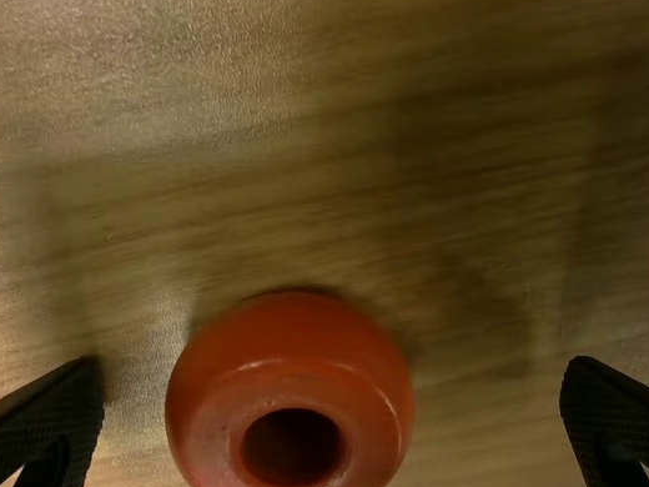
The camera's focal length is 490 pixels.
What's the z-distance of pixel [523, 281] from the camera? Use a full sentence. The z-distance from the camera to pixel [523, 281] is 3.7 inches.
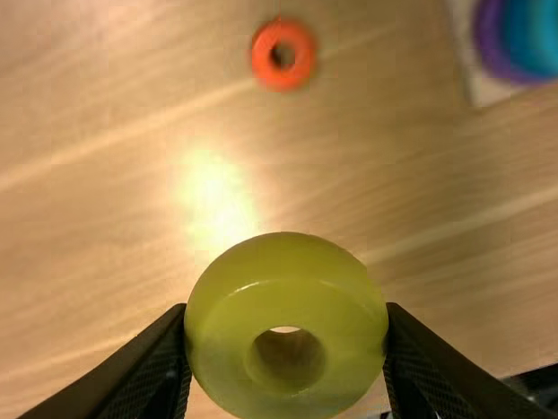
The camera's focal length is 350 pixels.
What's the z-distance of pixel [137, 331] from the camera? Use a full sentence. The z-distance from the camera to pixel [137, 331] is 12.4 inches.
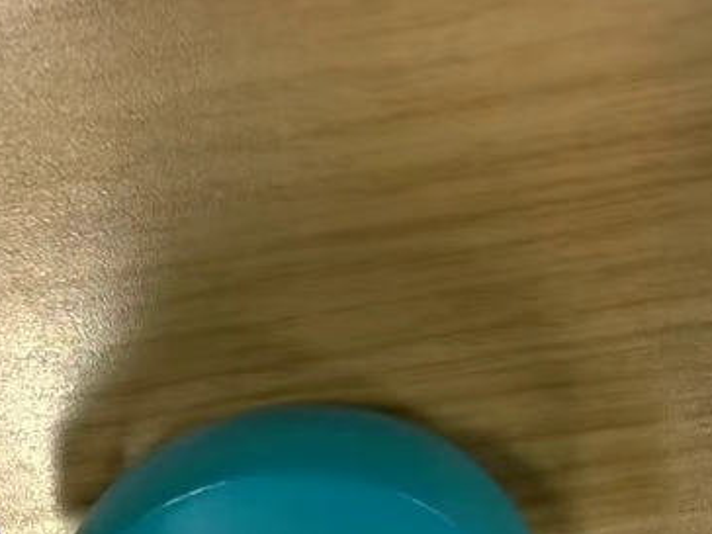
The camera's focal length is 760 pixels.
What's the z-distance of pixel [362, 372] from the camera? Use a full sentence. The z-distance from the camera to pixel [362, 372] is 4.0 inches.
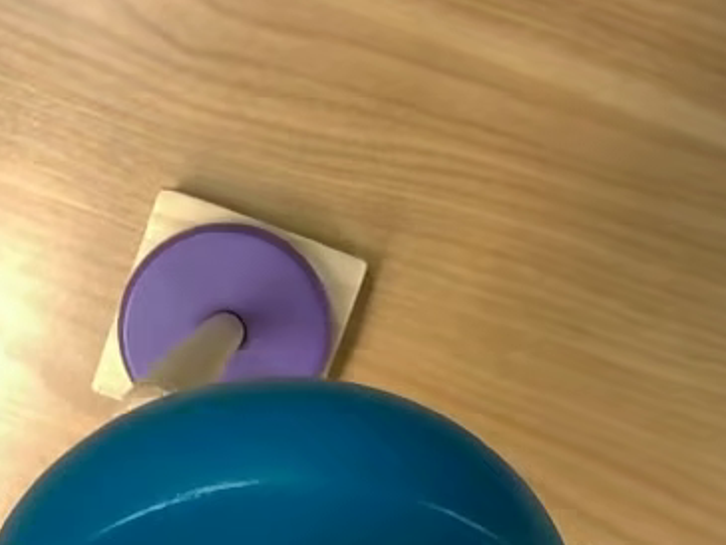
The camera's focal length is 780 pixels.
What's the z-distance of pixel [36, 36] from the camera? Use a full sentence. The z-distance from the camera to pixel [36, 36] is 11.6 inches.
